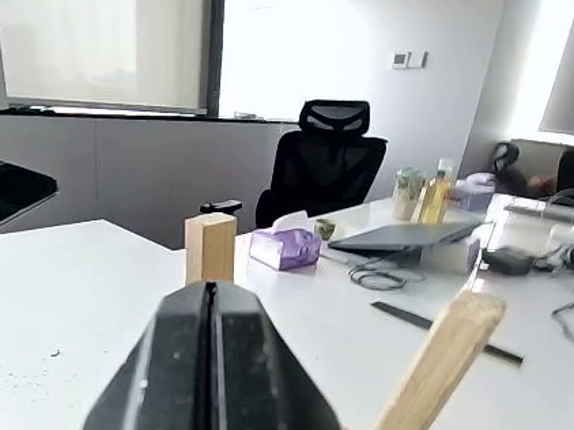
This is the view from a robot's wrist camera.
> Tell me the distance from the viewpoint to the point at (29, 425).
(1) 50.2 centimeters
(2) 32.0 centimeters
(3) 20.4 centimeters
2
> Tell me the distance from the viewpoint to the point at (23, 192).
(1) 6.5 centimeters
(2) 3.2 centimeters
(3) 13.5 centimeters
3
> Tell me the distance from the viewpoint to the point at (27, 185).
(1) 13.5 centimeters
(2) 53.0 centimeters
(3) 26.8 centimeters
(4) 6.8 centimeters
1
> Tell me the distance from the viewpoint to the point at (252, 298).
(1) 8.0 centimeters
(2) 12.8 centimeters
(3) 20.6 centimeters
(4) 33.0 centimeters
1
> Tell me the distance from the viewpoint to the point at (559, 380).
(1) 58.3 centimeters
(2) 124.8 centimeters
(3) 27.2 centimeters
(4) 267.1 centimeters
1
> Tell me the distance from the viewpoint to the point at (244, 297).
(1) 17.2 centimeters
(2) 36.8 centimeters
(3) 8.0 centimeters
3
